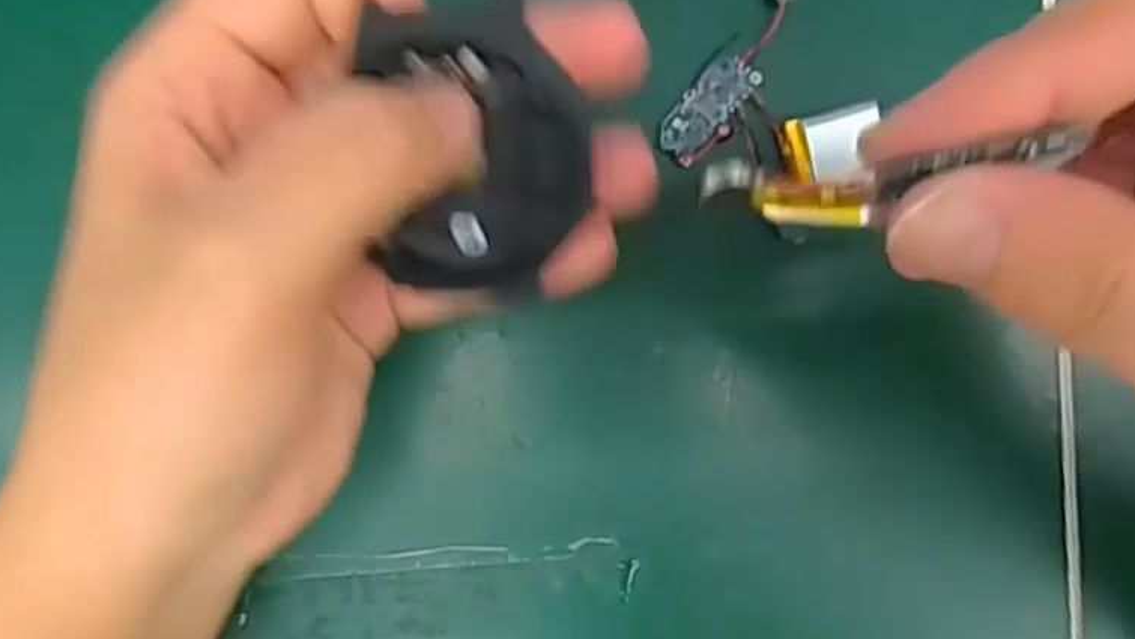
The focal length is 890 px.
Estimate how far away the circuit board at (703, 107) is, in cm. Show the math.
Edge pixels: (752, 51), (667, 159)
True size ≈ 3.4 cm
Size in the image = sqrt((752 - 667)^2 + (159 - 51)^2) = 137 px
Distance = focal length * true size / size in the image = 890 * 3.4 / 137 = 22.1 cm
